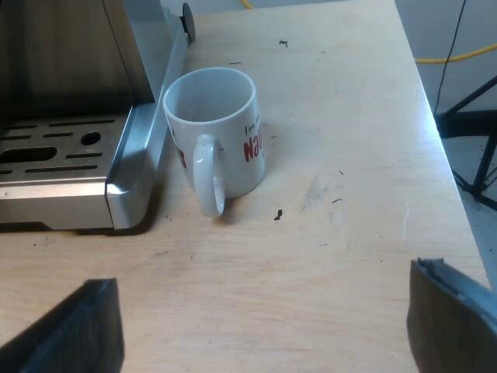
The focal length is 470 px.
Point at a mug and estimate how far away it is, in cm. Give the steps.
Location: (217, 140)
Edge pixels: (200, 69), (239, 196)
Size in pixels = √((239 − 200)² + (196 − 69)²) = 133 px
Actual size ≈ 12.2 cm
Depth = focal length × actual size / size in pixels = 470 × 12.2 / 133 = 43.1 cm
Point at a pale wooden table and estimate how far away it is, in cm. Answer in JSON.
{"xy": [334, 256], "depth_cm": 40.0}
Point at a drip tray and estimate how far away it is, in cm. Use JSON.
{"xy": [58, 155], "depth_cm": 43.5}
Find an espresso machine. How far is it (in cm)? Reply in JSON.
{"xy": [70, 70], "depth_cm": 46.1}
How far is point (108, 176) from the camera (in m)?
0.411
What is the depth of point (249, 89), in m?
0.423
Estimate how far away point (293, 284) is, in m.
0.386
